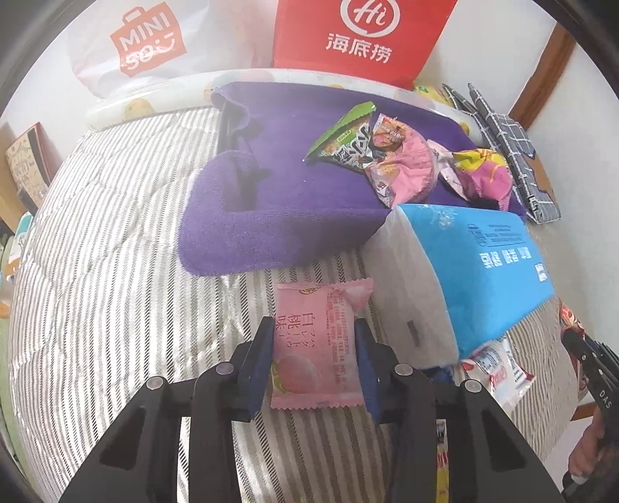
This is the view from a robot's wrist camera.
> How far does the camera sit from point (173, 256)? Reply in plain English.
Estimated at 139 mm.
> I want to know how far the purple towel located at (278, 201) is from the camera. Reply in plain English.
Estimated at 168 mm.
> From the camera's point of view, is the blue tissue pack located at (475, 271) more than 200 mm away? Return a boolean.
False
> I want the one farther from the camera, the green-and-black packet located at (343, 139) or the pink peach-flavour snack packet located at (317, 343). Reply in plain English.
Looks like the green-and-black packet.
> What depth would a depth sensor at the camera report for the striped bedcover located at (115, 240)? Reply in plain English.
Close to 133 mm.
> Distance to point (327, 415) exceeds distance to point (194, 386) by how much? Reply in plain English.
46 mm farther.
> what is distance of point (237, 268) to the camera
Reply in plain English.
Around 137 mm.
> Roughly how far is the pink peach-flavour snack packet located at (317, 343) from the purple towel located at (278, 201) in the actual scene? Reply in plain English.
Somewhere around 109 mm.
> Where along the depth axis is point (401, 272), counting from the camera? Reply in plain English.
Maybe 124 mm.
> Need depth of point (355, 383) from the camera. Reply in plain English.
Around 98 mm.
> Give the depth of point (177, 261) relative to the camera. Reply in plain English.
I'd estimate 138 mm.
